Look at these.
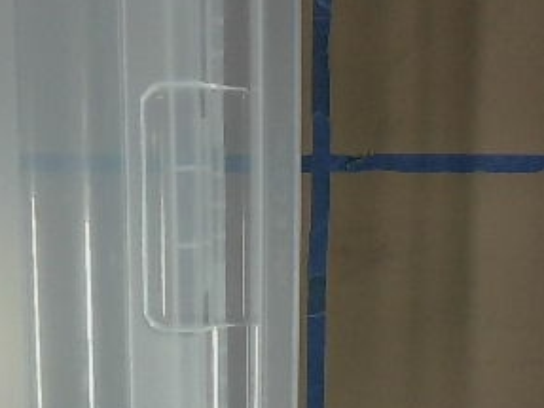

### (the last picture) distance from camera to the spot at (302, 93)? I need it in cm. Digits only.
48.5

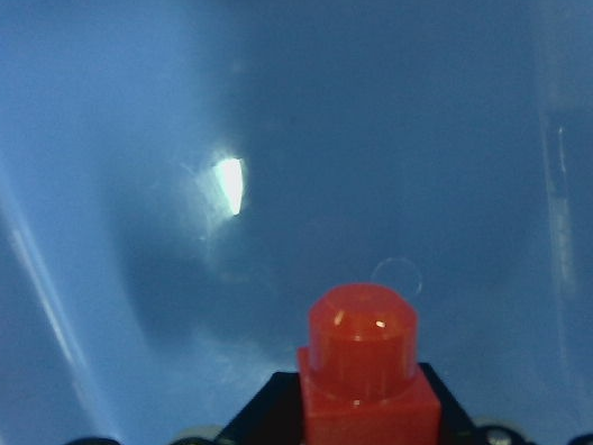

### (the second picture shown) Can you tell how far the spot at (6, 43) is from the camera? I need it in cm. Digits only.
15.3

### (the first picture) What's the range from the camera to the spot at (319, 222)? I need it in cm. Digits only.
48.8

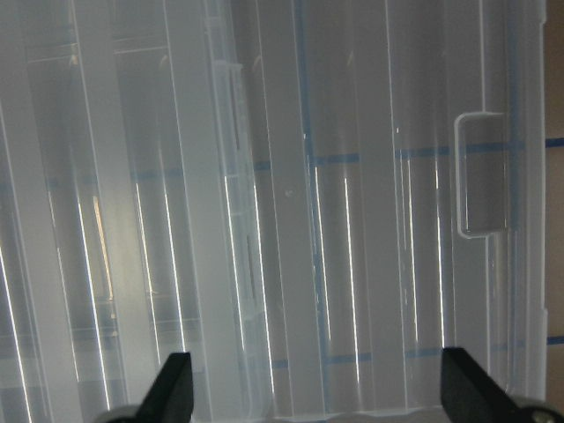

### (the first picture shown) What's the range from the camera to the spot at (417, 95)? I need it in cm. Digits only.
48.8

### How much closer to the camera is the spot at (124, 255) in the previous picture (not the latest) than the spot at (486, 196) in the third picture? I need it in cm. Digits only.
30.6

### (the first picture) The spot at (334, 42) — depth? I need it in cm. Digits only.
48.4

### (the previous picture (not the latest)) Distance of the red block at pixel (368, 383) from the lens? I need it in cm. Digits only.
11.5

